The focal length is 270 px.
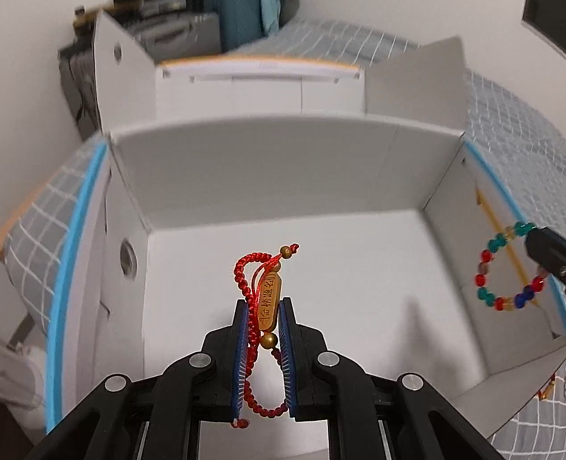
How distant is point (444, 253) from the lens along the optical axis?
284mm

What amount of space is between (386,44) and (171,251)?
1057 mm

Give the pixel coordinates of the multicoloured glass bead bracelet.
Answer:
[505, 272]

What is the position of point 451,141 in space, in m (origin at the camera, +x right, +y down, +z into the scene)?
(0.176, -0.093, 0.235)

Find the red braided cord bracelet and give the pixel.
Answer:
(259,299)

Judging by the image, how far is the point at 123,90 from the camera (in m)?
0.203

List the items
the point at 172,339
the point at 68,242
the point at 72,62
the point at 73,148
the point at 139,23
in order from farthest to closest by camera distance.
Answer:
the point at 73,148 > the point at 139,23 > the point at 72,62 > the point at 172,339 > the point at 68,242

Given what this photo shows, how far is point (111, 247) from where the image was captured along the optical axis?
6.53 inches

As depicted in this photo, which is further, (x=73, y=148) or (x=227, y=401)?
(x=73, y=148)

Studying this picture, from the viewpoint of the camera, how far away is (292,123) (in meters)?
0.198

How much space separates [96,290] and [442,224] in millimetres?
340

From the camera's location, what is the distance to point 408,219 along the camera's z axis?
309 millimetres

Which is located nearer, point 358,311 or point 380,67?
point 358,311

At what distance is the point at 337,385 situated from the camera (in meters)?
0.066

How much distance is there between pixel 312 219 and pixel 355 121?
11.8 cm

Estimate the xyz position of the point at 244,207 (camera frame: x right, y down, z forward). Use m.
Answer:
(-0.036, -0.021, 0.261)

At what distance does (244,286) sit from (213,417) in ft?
0.217

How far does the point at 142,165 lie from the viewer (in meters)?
0.193

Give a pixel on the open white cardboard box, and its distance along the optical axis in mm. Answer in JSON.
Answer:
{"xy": [309, 272], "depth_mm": 252}

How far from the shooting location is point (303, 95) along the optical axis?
0.402 meters
